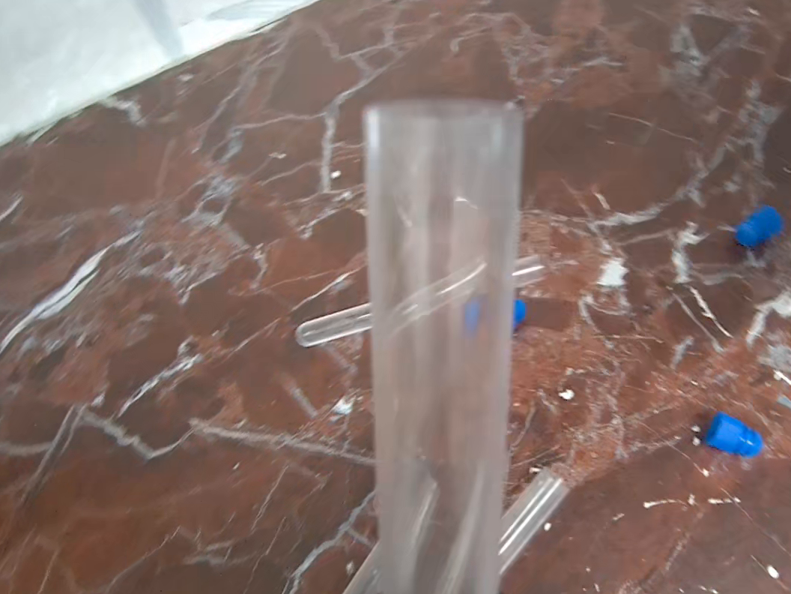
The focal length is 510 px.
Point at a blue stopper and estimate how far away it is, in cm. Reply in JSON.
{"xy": [733, 437], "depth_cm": 24.0}
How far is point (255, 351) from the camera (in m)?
0.308
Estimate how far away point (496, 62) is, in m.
0.397
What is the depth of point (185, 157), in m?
0.395
